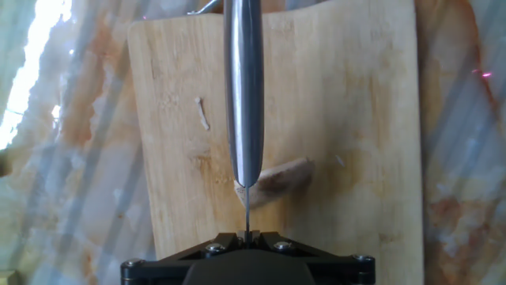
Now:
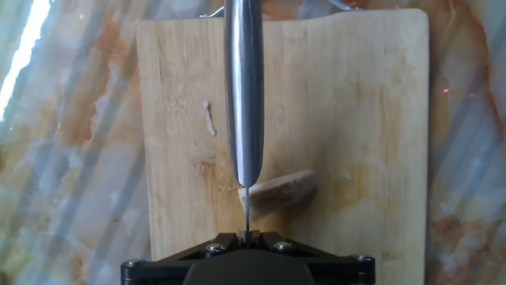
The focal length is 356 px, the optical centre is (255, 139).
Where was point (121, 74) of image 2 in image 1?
[116, 75]
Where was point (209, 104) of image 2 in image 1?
[201, 99]
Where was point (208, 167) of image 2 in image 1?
[204, 161]
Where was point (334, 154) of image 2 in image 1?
[326, 142]
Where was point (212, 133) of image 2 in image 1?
[205, 127]
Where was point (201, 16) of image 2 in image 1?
[188, 13]
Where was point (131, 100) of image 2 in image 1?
[127, 100]
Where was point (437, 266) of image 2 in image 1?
[437, 247]
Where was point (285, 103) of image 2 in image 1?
[276, 94]
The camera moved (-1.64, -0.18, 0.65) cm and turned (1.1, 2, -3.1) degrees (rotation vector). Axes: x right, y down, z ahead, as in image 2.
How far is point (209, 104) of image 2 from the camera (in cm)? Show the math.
In image 1: (201, 99)
Lens distortion: small
With the camera's turn undone = (201, 99) rotated by (-1.1, -2, 3.1) degrees = (190, 102)
Parallax in x = 190 - 209 = -19 px
Pixels from centre = 190 - 255 = -65 px
Depth = (focal length * move right - pixels from centre * move ahead) / parallax = (356 * (-1.64) - (-65) * 0.65) / (-19) = (-583.84 - (-42.25)) / (-19) = -541.59 / (-19) = 28.5 cm
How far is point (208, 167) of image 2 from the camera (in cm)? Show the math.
In image 1: (204, 161)
Lens distortion: small
With the camera's turn undone = (204, 161) rotated by (-1.1, -2, 3.1) degrees = (190, 165)
Parallax in x = 190 - 208 = -18 px
Pixels from centre = 190 - 255 = -65 px
Depth = (focal length * move right - pixels from centre * move ahead) / parallax = (356 * (-1.64) - (-65) * 0.65) / (-18) = (-583.84 - (-42.25)) / (-18) = -541.59 / (-18) = 30.1 cm
